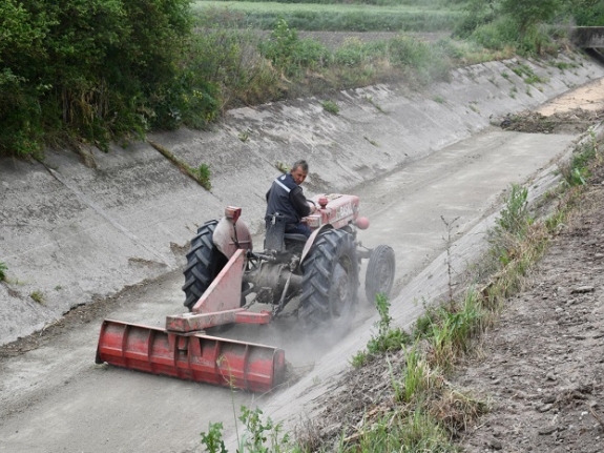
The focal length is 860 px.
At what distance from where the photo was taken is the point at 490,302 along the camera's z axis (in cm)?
823

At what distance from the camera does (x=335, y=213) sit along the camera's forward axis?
36.8 feet

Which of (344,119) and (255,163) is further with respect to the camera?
(344,119)

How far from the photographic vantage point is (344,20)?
51551mm

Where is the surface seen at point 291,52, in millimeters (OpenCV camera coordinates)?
(-298, -4952, 24486)

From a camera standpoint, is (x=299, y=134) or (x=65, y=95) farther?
(x=299, y=134)

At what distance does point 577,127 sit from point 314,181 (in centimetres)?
1355

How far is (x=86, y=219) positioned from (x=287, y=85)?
1106cm

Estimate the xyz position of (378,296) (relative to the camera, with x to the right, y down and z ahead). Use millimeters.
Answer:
(722, 663, 8114)

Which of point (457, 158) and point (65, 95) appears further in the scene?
point (457, 158)

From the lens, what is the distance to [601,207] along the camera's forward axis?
11.4m

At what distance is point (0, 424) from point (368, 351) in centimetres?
351

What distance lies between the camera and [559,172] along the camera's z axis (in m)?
15.5

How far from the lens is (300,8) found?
54064mm

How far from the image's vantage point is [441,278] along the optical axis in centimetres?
1116

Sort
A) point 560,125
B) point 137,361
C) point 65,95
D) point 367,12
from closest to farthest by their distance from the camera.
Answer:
point 137,361
point 65,95
point 560,125
point 367,12

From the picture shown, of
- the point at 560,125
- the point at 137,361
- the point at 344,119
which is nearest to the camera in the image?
the point at 137,361

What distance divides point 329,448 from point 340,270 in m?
4.02

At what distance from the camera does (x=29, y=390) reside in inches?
347

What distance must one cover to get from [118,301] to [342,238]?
347 centimetres

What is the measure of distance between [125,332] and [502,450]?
15.6 ft

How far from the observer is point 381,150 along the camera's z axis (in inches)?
907

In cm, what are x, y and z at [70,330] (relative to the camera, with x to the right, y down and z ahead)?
(-282, 127, 1054)
